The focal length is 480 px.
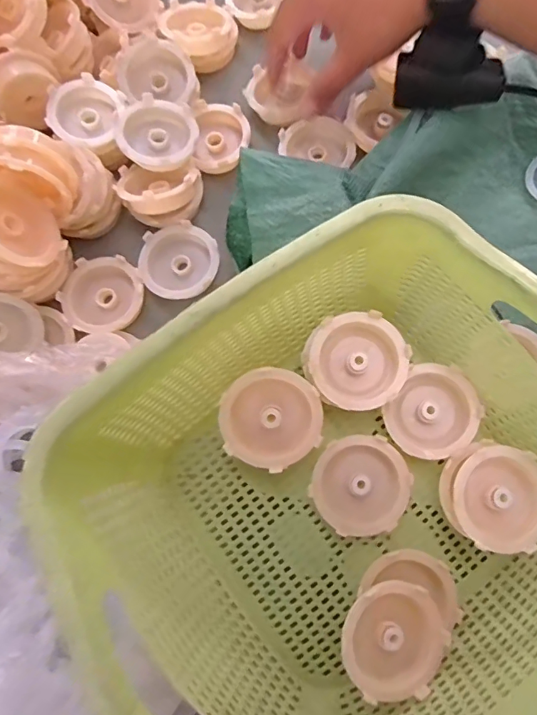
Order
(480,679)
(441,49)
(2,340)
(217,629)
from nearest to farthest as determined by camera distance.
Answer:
(480,679) < (217,629) < (441,49) < (2,340)

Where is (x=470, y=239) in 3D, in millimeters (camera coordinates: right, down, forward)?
(98, -57, 220)

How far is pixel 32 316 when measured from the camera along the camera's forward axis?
363 millimetres

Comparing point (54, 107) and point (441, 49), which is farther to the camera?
point (54, 107)

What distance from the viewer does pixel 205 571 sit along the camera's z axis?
291 mm

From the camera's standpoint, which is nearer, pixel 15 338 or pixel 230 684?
pixel 230 684

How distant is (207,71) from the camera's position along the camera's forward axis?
1.385 feet

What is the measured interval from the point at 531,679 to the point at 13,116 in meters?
0.475

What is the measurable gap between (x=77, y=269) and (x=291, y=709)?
0.322m

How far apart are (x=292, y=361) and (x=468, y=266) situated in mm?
132

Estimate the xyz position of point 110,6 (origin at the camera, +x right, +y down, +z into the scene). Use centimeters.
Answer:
(-12.6, -28.9, 42.3)

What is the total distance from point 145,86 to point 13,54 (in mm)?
92

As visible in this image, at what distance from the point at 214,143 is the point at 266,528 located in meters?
0.300

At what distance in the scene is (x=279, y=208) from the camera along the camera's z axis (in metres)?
0.326

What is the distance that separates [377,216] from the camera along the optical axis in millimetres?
229

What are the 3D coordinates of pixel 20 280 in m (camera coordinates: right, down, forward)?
(-0.159, -0.050, 0.338)

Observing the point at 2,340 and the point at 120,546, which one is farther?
the point at 2,340

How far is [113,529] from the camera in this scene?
256 millimetres

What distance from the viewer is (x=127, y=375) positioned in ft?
0.744

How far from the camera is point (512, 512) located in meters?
0.261

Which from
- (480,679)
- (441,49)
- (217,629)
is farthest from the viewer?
(441,49)

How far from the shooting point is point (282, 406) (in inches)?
11.30
